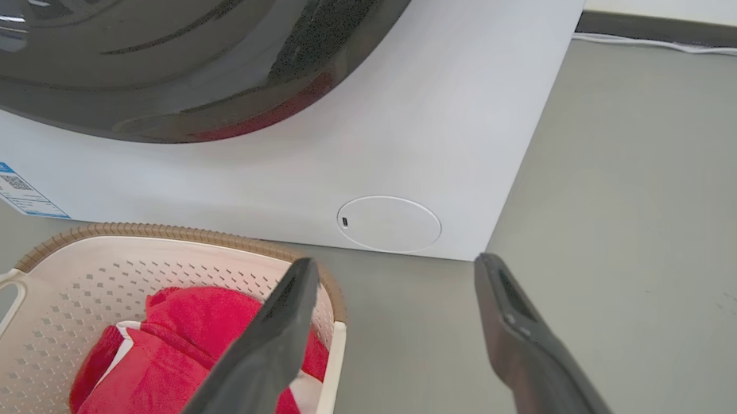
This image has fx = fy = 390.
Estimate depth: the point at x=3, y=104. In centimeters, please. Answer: roughly 30.6 centimeters
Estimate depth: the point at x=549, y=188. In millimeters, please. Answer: roughly 533 millimeters
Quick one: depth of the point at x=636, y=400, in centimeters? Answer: roughly 36.0 centimeters
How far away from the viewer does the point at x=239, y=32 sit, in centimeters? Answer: roughly 23.4 centimeters
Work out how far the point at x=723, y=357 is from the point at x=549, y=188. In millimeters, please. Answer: roughly 275 millimeters
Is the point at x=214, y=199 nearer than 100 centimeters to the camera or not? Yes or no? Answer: yes
